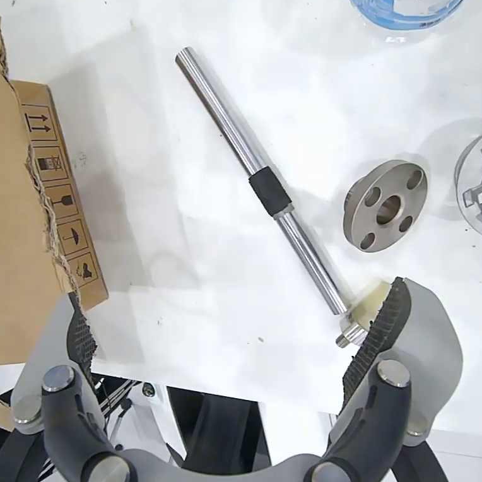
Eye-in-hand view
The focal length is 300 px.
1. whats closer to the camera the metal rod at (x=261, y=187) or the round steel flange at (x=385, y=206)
The round steel flange.
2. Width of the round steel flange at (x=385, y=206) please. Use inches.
2.3in.
